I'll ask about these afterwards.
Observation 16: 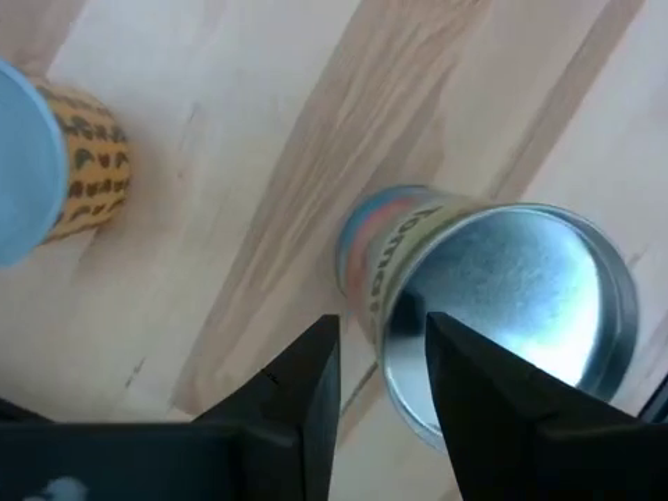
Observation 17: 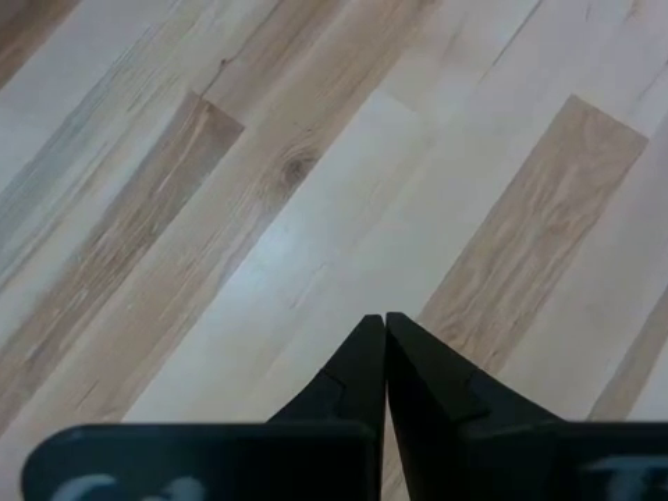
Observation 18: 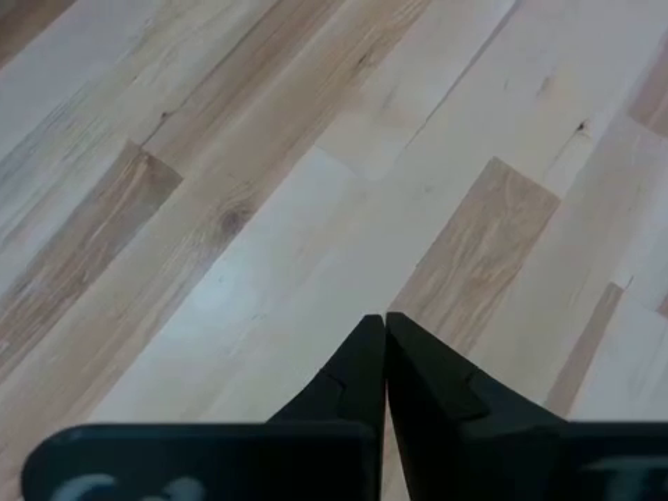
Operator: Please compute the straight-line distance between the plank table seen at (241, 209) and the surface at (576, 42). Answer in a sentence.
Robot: I get 234 mm.
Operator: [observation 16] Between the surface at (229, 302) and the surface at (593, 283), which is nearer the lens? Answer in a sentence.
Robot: The surface at (593, 283) is closer.
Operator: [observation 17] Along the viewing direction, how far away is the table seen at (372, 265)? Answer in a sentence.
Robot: Its depth is about 225 mm.
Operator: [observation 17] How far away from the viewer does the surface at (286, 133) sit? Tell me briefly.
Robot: Estimated at 241 mm.
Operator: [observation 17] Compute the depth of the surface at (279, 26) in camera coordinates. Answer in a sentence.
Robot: I'd estimate 255 mm.
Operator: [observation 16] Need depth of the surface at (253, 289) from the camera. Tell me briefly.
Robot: 199 mm, roughly.
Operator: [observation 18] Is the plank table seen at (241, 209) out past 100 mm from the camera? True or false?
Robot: True.
